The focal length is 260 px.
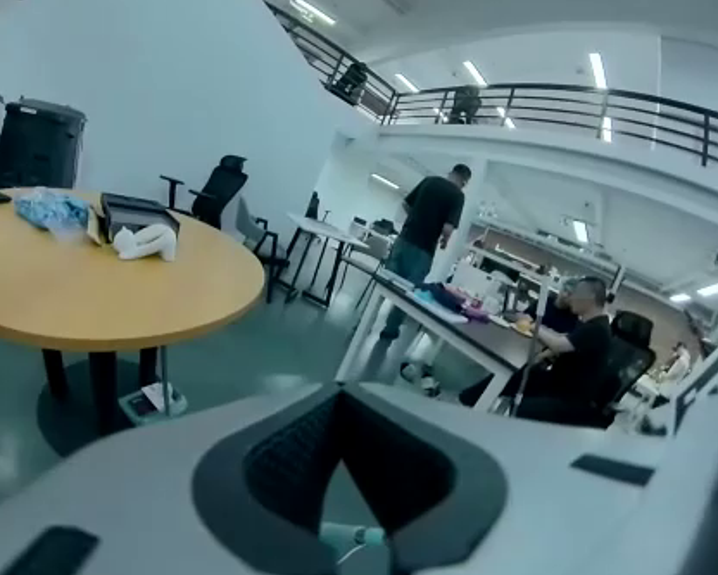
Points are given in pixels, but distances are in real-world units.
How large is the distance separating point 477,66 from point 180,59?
377.4cm

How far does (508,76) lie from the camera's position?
8.777 feet

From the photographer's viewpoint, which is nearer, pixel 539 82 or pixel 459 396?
pixel 459 396

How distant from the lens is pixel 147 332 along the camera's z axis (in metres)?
0.335

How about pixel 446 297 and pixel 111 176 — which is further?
pixel 111 176

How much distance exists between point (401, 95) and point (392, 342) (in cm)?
401.8

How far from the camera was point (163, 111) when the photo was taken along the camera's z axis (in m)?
1.469

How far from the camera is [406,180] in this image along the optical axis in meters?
4.457

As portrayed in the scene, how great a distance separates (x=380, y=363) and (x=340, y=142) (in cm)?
403.4

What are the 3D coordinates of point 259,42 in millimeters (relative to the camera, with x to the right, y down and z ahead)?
(-890, -2209, 1660)

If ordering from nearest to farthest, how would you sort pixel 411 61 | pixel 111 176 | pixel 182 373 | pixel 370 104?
1. pixel 182 373
2. pixel 111 176
3. pixel 411 61
4. pixel 370 104

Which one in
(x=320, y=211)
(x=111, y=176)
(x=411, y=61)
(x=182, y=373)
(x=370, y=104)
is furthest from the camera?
(x=320, y=211)

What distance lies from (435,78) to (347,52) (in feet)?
4.890

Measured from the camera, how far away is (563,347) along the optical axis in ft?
4.201

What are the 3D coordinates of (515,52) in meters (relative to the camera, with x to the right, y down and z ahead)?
(2.089, -2.958, 2.298)

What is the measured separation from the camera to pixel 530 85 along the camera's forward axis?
2522 mm

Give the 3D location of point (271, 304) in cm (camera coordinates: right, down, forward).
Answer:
(-72.5, 15.3, 211.1)

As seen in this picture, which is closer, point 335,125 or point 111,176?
point 111,176

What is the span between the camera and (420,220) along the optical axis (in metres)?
2.007

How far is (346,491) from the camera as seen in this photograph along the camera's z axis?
96.3 centimetres

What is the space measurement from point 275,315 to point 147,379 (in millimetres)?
1123

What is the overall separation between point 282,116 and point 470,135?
238.9 centimetres

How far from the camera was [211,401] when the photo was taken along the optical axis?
1.061 meters
